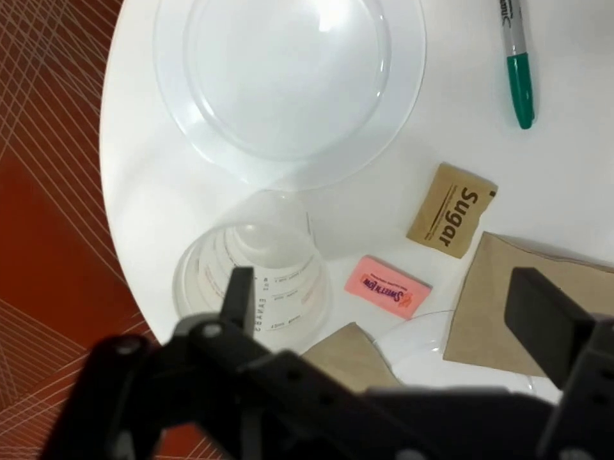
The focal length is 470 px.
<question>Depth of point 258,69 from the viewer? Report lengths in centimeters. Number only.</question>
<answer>32.8</answer>
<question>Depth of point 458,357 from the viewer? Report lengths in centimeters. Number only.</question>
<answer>39.8</answer>
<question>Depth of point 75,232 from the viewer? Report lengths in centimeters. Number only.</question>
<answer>66.9</answer>
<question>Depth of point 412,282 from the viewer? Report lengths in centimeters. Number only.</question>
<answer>37.9</answer>
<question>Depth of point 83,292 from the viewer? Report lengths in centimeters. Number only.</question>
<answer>70.1</answer>
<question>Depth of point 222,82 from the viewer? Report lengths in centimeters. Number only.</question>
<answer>33.3</answer>
